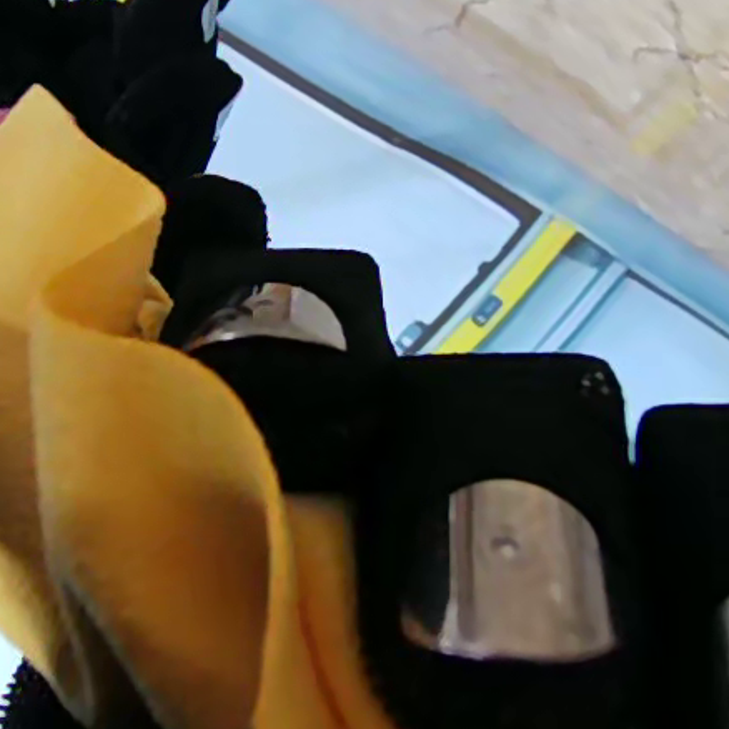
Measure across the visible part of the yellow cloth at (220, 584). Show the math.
Physical size: about 2.8 cm
Opposite edges: (75, 711), (322, 497)
Apparent size = sqrt((322 - 75)^2 + (711 - 497)^2) = 327 px
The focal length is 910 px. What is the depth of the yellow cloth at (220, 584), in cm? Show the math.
Distance = focal length * physical size / apparent size = 910 * 2.8 / 327 = 7.8 cm
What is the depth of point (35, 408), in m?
0.08
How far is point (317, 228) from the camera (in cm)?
63.0
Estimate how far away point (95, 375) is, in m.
0.08
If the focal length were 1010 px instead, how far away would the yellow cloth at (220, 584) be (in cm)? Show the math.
Distance = focal length * physical size / apparent size = 1010 * 2.8 / 327 = 8.6 cm
